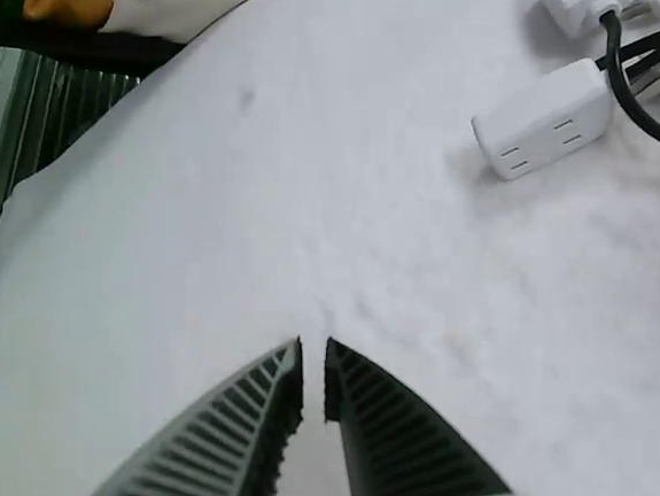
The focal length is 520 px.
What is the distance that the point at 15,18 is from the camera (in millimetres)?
333

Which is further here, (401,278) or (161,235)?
(161,235)

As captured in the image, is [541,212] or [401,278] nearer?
[541,212]

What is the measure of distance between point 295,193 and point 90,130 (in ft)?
0.774

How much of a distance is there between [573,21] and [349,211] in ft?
0.375

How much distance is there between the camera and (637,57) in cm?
18.6

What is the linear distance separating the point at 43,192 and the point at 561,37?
37.3 centimetres

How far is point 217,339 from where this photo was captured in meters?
0.258

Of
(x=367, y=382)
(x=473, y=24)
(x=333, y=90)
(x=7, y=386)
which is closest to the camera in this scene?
(x=367, y=382)

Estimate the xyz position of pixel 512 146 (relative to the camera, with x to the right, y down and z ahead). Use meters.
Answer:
(0.065, -0.036, 0.188)

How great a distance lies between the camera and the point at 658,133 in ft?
0.529

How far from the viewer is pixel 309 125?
0.266 meters

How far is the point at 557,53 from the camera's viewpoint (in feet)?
0.670

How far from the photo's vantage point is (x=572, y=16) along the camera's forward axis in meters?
0.201

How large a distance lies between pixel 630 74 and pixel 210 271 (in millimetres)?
204

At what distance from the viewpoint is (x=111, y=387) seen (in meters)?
0.290

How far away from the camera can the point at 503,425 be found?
17.5 centimetres

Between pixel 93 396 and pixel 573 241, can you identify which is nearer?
pixel 573 241

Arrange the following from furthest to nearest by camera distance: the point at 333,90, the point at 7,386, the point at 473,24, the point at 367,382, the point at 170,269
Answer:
the point at 7,386 → the point at 170,269 → the point at 333,90 → the point at 473,24 → the point at 367,382

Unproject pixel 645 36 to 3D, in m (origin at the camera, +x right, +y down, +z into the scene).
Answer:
(0.112, -0.075, 0.188)

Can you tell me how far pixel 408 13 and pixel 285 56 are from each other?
75 millimetres

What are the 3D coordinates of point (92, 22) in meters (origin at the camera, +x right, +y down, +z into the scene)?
(-0.158, -0.150, 0.346)

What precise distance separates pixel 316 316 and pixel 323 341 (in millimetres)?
12
